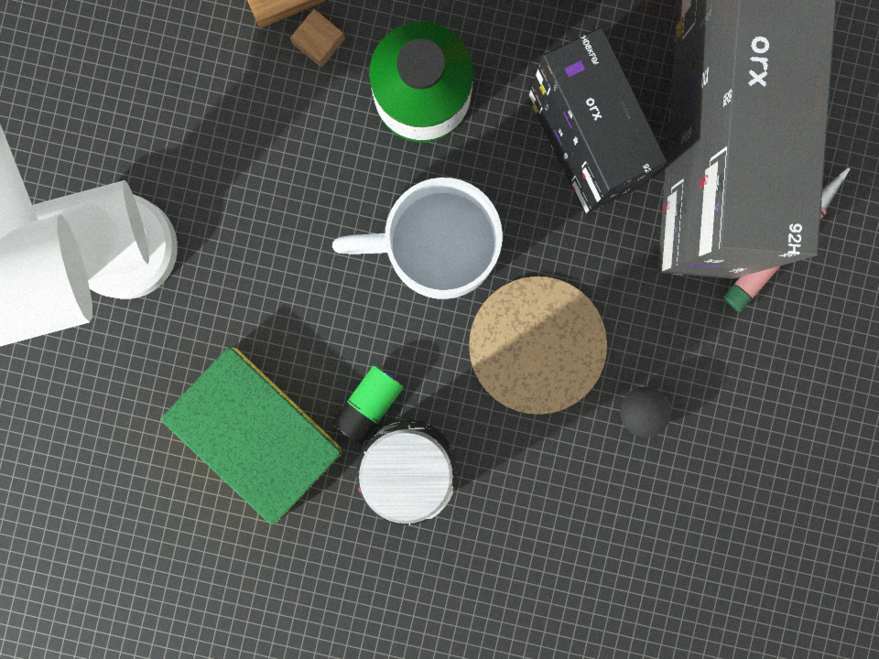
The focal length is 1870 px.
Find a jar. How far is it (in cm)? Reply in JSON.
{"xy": [406, 472], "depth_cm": 117.0}
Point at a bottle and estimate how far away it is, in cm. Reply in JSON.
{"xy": [421, 81], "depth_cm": 116.9}
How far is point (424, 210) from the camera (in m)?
1.304
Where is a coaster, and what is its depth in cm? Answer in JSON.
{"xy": [537, 345], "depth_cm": 130.3}
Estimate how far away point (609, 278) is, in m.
1.307
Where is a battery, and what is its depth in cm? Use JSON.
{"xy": [367, 405], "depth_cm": 128.0}
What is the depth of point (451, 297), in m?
1.302
